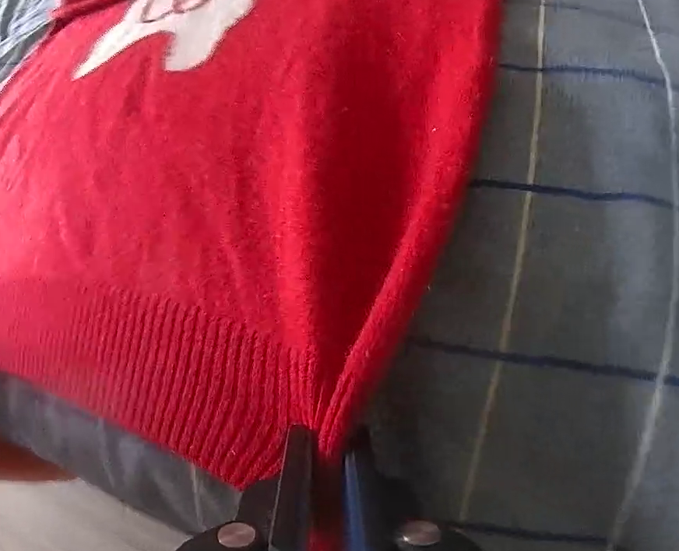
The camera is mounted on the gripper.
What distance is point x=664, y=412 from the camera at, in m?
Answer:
0.103 m
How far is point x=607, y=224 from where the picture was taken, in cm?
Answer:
12.4 cm
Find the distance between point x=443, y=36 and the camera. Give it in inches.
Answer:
6.6 in
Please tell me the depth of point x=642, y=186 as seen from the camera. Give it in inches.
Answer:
4.9 in
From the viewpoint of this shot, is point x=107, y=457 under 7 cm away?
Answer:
No
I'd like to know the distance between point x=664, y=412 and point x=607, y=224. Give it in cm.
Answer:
5.5 cm
